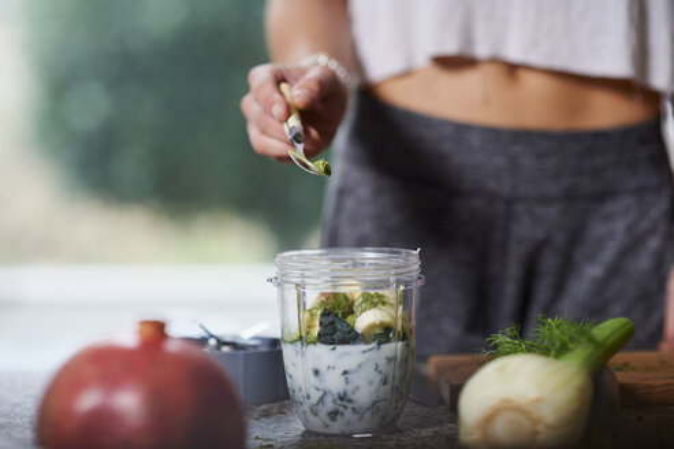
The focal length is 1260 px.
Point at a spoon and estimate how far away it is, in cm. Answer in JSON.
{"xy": [300, 138], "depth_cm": 102.5}
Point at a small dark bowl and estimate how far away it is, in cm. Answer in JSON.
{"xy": [253, 370], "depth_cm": 99.5}
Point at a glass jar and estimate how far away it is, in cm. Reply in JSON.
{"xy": [349, 334], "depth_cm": 91.4}
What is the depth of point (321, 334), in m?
0.919
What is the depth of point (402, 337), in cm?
93.1
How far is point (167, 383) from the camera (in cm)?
75.6
